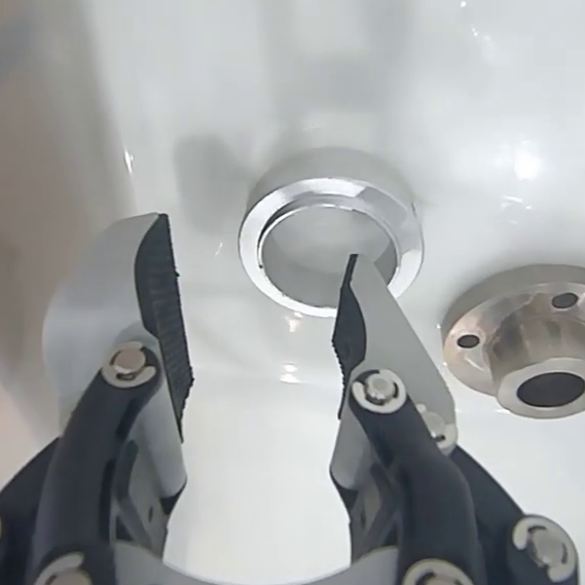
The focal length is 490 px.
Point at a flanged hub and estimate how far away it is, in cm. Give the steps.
Position in the image: (543, 338)
Edge pixels: (499, 403), (579, 268)
Apparent span = √((579 - 499)² + (403 - 268)²) = 157 px
Physical span ≈ 4.5 cm
Distance from the camera = focal length × physical span / apparent span = 490 × 4.5 / 157 = 14.0 cm
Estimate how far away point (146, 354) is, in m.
0.090
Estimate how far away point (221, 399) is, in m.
0.206
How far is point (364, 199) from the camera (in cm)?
12.3
